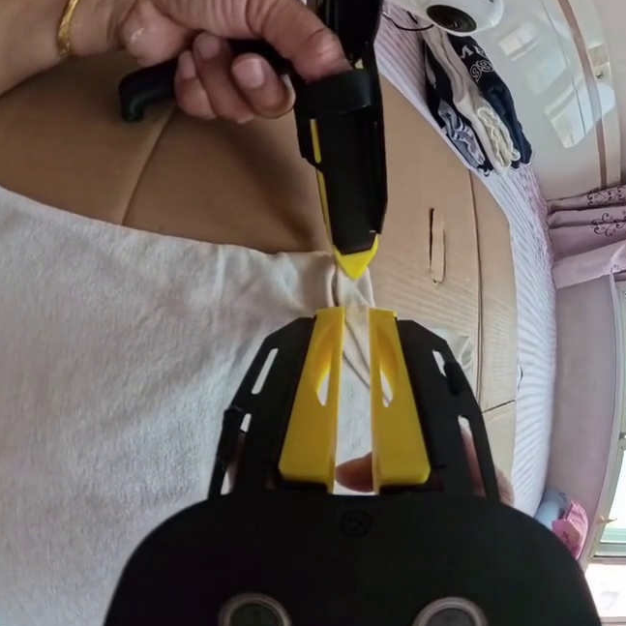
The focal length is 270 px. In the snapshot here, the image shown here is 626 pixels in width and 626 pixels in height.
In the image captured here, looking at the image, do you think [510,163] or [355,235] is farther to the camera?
[510,163]

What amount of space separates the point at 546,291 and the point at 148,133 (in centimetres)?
195.2

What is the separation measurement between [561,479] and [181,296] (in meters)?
2.694

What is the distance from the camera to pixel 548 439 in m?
1.316

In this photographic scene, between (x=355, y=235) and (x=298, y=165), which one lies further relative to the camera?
(x=298, y=165)

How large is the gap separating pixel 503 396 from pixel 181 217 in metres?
0.801

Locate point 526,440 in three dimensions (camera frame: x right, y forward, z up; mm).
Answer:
(944, 898, -578)

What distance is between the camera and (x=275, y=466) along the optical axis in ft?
0.208

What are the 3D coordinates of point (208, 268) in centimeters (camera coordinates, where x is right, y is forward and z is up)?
(-7.9, 19.9, 3.3)

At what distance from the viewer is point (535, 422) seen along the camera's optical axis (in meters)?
1.009

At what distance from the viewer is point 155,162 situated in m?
0.186

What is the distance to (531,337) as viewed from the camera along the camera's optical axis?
3.172ft

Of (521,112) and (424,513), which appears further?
(521,112)

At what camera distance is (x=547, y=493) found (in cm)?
131.6

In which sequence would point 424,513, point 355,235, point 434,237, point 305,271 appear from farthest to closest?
point 434,237
point 305,271
point 355,235
point 424,513

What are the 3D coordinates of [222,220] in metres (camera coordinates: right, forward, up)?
(-0.078, 0.218, 0.077)

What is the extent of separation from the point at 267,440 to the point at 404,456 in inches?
1.43

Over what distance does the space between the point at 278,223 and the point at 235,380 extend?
0.476 ft

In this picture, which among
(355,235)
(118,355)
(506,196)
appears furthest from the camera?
(506,196)

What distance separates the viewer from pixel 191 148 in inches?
7.99

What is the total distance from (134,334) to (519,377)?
1.103 metres

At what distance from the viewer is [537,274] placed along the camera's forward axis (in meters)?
1.138

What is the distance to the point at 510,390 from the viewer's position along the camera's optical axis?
648mm
